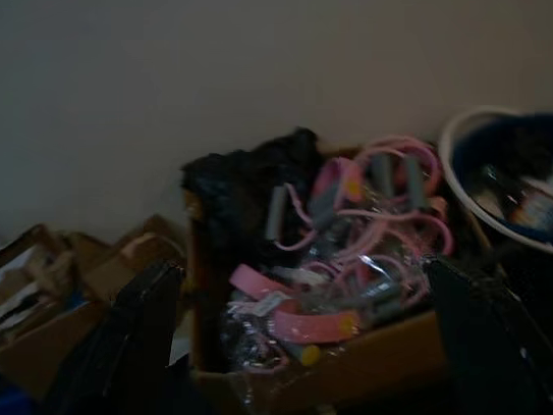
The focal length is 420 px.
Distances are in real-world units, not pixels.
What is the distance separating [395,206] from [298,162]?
20.6 cm

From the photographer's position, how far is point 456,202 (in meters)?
0.690

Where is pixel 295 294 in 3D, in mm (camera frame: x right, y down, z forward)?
(30, 133, 636)

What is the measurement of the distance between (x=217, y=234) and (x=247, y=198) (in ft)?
0.298

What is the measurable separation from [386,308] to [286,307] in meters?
0.147

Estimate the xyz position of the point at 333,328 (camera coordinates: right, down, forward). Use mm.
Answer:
(80, 170, 579)

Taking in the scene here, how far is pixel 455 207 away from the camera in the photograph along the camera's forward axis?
68.9cm

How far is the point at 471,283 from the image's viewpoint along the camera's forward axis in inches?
3.42

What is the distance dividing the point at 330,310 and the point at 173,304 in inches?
20.77

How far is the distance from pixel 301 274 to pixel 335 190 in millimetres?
148

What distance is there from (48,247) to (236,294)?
20.99 inches

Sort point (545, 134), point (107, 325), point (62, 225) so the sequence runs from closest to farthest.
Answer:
point (107, 325) < point (545, 134) < point (62, 225)

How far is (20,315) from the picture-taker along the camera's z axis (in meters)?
0.849

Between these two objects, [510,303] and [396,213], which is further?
[396,213]

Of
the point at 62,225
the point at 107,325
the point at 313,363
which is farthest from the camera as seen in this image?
the point at 62,225

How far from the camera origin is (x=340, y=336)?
1.901 ft

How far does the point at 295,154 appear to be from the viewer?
79.4 centimetres

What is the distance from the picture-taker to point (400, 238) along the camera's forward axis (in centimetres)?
63.4

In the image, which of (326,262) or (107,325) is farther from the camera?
(326,262)

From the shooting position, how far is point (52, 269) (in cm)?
88.6

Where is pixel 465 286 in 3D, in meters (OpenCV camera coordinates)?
(0.041, 0.017, 0.089)

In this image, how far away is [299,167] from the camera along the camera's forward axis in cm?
76.4
